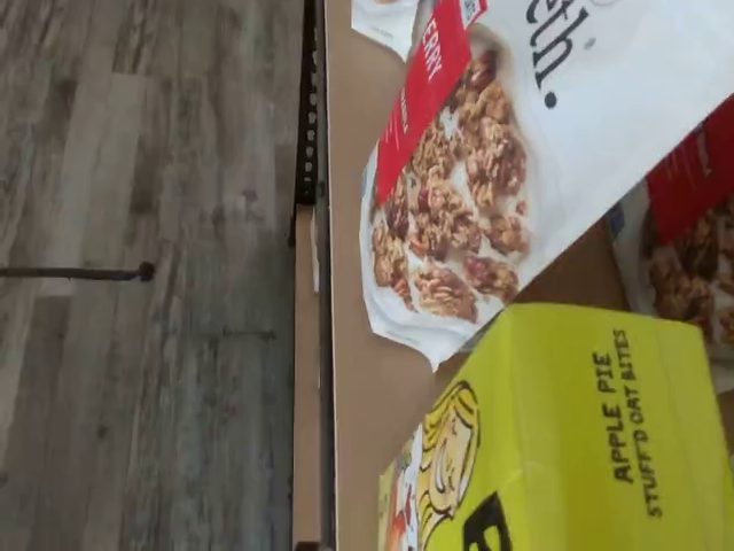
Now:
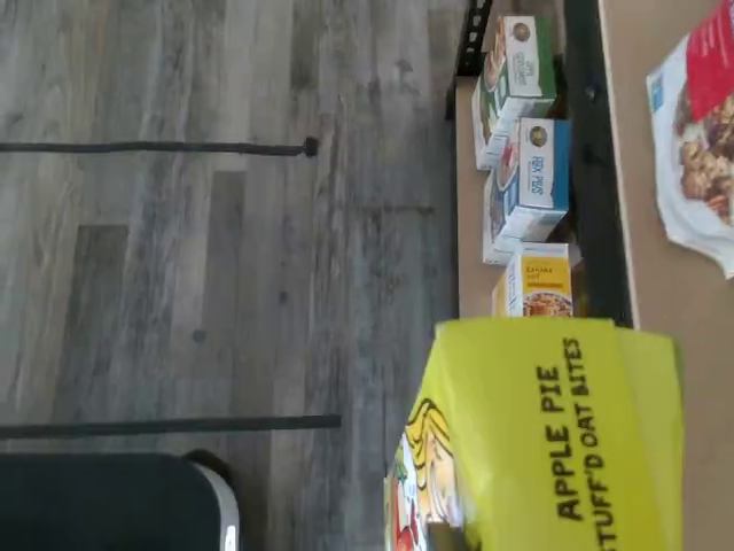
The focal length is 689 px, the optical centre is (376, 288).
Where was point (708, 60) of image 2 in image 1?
[388, 145]
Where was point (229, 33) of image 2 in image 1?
[69, 160]
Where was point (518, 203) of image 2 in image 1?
hidden
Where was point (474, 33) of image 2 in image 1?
[309, 164]
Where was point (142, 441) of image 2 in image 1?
out of view
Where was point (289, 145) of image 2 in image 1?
[123, 269]
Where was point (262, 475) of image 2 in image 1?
out of view
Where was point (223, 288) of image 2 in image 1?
[33, 424]
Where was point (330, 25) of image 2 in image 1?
[176, 157]
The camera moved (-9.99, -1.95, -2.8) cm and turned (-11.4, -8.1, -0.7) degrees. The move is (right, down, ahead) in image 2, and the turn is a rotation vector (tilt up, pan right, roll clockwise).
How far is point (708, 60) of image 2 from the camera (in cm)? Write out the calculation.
Match in image 1: (388, 145)
Lens distortion: small
Corrected for the turn = (388, 145) rotated by (11.4, 8.1, 0.7) degrees = (493, -9)
Disparity in x = 493 - 708 = -215 px
Pixels from centre = 493 - 376 = 117 px
Depth = (focal length * move right - pixels from centre * move ahead) / disparity = (689 * (-9.99) - 117 * (-2.8)) / (-215) = (-6883.11 - (-327.6)) / (-215) = -6555.51 / (-215) = 30.5 cm
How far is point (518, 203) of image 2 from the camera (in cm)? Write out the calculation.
Match in image 1: hidden, so can't triangulate
Depth by eye ~ 85.0 cm
